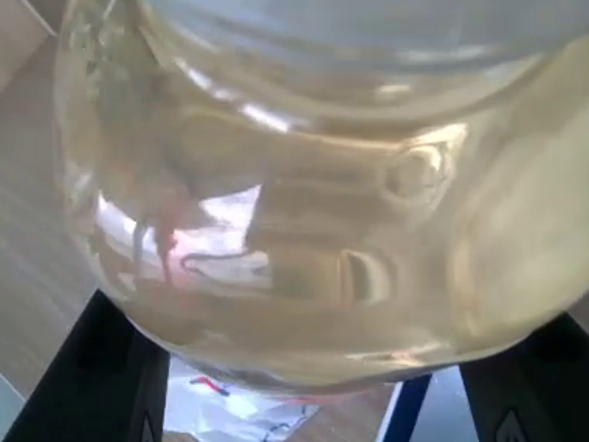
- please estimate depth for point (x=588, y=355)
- 8.0 cm
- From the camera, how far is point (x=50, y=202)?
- 47.7 cm
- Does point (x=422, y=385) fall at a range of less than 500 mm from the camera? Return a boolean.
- true
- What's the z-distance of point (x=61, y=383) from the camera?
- 7.3 cm
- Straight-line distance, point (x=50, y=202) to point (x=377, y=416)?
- 36.5 cm
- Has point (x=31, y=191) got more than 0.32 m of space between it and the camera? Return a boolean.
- true
